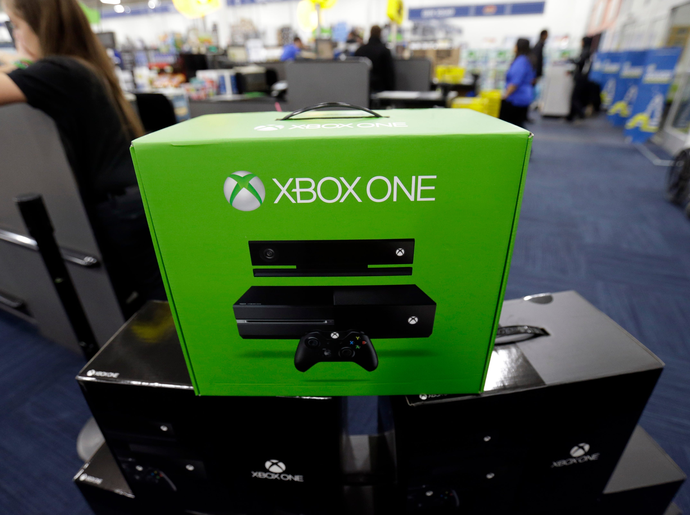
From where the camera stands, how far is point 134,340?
0.78 m

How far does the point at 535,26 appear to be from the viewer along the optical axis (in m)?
9.38

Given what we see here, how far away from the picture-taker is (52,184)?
1144mm

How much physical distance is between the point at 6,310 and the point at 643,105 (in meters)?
6.66

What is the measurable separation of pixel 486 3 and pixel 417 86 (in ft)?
27.4

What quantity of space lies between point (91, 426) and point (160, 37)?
14132mm

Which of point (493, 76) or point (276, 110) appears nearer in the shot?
point (276, 110)

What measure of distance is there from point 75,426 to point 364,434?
3.35 ft

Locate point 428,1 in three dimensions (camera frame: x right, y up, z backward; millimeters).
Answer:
(2148, 6598, -10125)

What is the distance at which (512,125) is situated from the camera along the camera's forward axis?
0.42m

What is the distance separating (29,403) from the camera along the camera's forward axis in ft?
4.55

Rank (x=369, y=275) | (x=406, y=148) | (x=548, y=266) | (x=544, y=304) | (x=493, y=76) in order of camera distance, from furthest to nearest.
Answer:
1. (x=493, y=76)
2. (x=548, y=266)
3. (x=544, y=304)
4. (x=369, y=275)
5. (x=406, y=148)

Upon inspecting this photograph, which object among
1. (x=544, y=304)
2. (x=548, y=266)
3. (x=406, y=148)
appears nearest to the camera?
(x=406, y=148)

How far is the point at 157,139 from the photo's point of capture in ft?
1.33

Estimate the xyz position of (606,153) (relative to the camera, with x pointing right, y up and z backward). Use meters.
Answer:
(3.16, 1.26, -4.76)

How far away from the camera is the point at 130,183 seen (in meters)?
1.20

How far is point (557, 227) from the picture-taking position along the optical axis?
2.76 meters

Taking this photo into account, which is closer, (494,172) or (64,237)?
(494,172)

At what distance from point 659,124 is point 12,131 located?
6.78 metres

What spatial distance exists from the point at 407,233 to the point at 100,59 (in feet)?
3.95

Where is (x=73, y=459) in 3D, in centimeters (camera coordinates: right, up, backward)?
(-83, -62, -120)

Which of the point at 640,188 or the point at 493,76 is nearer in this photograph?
the point at 640,188

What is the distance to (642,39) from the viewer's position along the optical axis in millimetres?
6285
